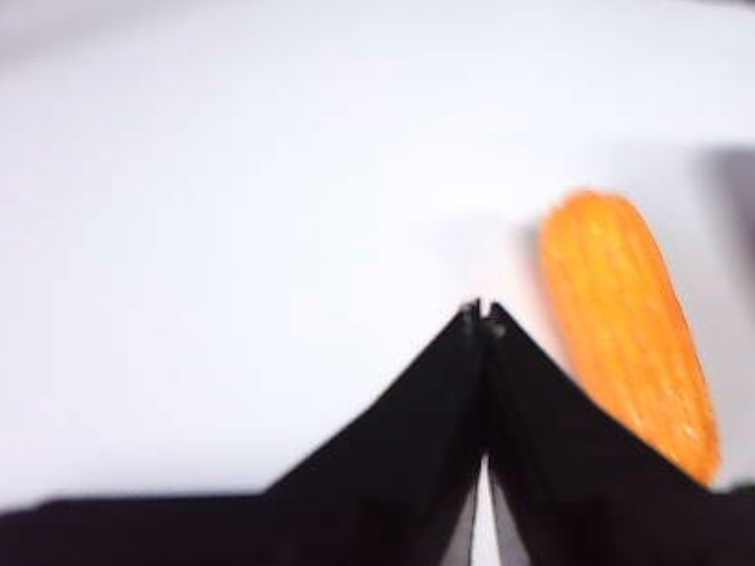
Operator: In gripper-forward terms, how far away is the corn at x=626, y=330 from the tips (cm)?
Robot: around 17.0 cm
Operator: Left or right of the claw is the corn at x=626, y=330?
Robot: right
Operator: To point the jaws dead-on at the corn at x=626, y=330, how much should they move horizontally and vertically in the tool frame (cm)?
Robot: 5.6 cm right; 10.5 cm down
